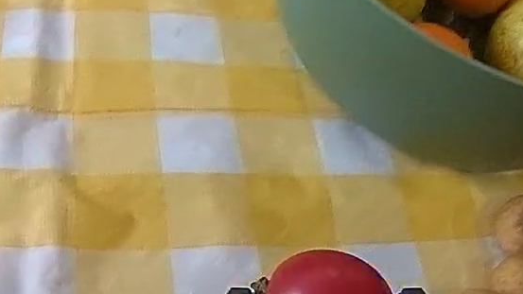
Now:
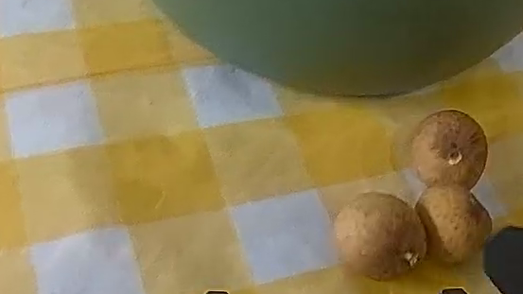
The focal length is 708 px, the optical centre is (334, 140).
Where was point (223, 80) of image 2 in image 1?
[347, 135]
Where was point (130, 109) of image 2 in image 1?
[267, 146]
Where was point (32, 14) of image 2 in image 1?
[185, 44]
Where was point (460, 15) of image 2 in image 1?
out of view
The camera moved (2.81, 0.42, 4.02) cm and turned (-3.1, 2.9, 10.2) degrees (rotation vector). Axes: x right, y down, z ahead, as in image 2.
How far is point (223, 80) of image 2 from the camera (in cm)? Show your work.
Match in image 1: (347, 135)
Lens distortion: small
Corrected for the turn = (347, 135) rotated by (3.1, -2.9, -10.2) degrees = (307, 98)
Shift in x = 307 - 223 = 84 px
Pixels from centre = 307 - 334 = -27 px
Depth = (focal length · move right - pixels from centre · move ahead) / shift = (708 · 2.81 - (-27) · 4.02) / 84 = (1989.48 - (-108.54)) / 84 = 2098.02 / 84 = 25.0 cm
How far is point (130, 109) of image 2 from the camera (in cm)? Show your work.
Match in image 1: (267, 146)
Lens distortion: too large to triangulate
Depth by eye ≈ 22.9 cm
